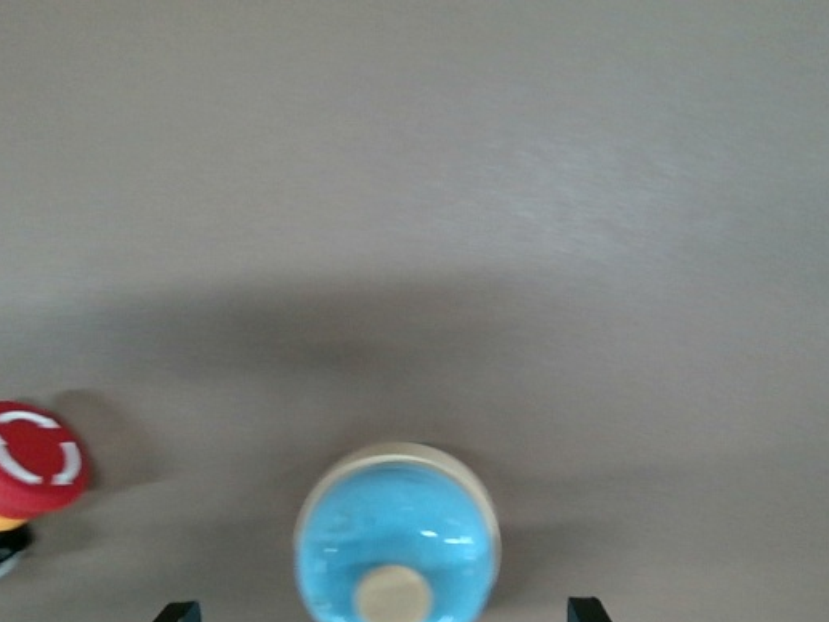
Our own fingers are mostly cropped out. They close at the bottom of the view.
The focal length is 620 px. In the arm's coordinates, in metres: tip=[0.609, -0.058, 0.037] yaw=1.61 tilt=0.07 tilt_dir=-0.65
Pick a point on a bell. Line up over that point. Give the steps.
Bell: at (395, 547)
Going straight down, the gripper lands at: (387, 596)
Error right in the picture: about 0.003 m
Error up in the picture: about 0.013 m
Picture right, in the arm's axes = (cos(yaw), sin(yaw)) = (cos(1.61), sin(1.61)) = (-0.039, 0.999)
Picture up, in the arm's axes = (-sin(yaw), cos(yaw)) = (-0.999, -0.039)
Move = error right * picture right + error up * picture up = 0.003 * (-0.039, 0.999) + 0.013 * (-0.999, -0.039) = (-0.013, 0.002) m
Goal = tip + move = (0.609, -0.058) + (-0.013, 0.002) = (0.596, -0.056) m
Length of the move = sqrt((-0.013)^2 + 0.002^2) = 0.013 m
Lined up before the move (within 0.02 m)? 0.013 < 0.02, so yes
